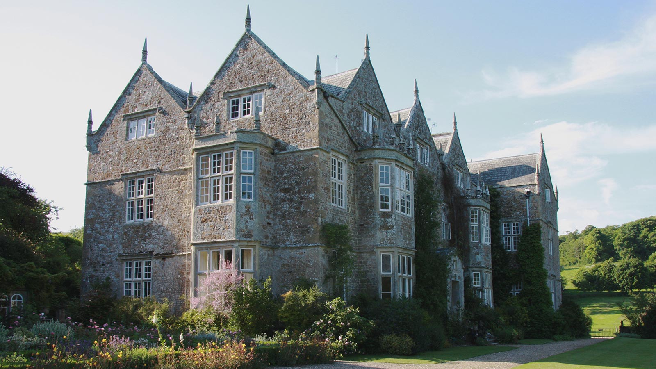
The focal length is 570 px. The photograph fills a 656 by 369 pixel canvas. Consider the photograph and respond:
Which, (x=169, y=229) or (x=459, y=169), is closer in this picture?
(x=169, y=229)

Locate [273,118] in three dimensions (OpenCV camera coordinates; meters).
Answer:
(-2.25, -2.73, 23.45)

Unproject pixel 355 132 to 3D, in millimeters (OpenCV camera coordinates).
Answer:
(1242, -2328, 25422)

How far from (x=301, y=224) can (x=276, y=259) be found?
67.4 inches

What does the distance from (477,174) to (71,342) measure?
3200 cm

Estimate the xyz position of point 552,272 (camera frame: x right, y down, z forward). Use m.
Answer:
(16.07, 6.32, 40.53)

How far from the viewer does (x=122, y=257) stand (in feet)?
83.9

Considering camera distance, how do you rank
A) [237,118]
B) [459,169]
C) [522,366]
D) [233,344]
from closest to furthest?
[233,344] → [522,366] → [237,118] → [459,169]

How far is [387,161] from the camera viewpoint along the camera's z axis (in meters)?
24.7

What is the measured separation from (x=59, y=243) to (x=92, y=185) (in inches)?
661

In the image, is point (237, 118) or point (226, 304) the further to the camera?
point (237, 118)

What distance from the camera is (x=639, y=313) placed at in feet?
123

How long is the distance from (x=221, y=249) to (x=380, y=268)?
6.67 metres

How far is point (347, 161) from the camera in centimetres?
2416

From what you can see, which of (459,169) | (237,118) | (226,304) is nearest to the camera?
(226,304)

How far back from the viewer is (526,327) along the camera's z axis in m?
34.1

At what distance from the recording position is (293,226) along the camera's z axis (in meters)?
22.0

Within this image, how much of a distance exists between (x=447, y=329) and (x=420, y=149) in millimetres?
10124

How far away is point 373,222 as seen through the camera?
2409cm

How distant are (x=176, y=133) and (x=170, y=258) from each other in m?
5.67

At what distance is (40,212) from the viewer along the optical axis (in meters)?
35.1

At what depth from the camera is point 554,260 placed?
41844 millimetres
